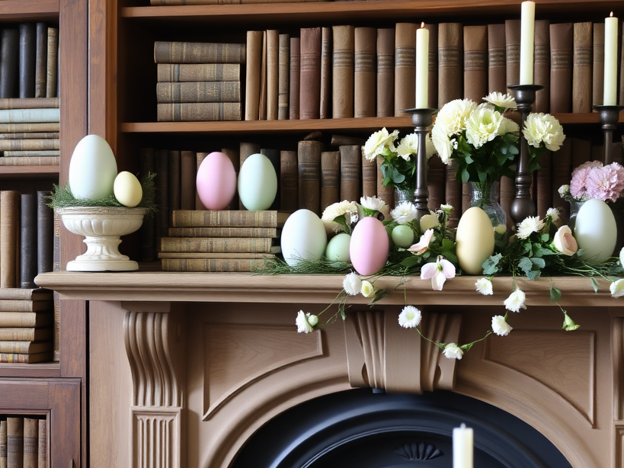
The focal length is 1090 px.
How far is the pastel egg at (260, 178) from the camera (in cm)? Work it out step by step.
Edges: (257, 153), (257, 210)
Physical size ≈ 13.8 cm
Apparent size = 210 - 153 = 57 px
Distance = focal length * physical size / apparent size = 1090 * 13.8 / 57 = 263.9 cm
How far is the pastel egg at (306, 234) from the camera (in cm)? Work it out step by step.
Edges: (303, 209), (303, 260)
Physical size ≈ 11.7 cm
Apparent size = 260 - 209 = 51 px
Distance = focal length * physical size / apparent size = 1090 * 11.7 / 51 = 250.1 cm
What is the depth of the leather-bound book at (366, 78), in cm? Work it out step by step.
Edges: (365, 26), (365, 117)
Physical size ≈ 22.4 cm
Apparent size = 117 - 26 = 91 px
Distance = focal length * physical size / apparent size = 1090 * 22.4 / 91 = 268.3 cm
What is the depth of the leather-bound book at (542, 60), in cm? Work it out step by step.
Edges: (542, 20), (541, 112)
Physical size ≈ 22.2 cm
Apparent size = sqrt((542 - 541)^2 + (112 - 20)^2) = 92 px
Distance = focal length * physical size / apparent size = 1090 * 22.2 / 92 = 263.0 cm
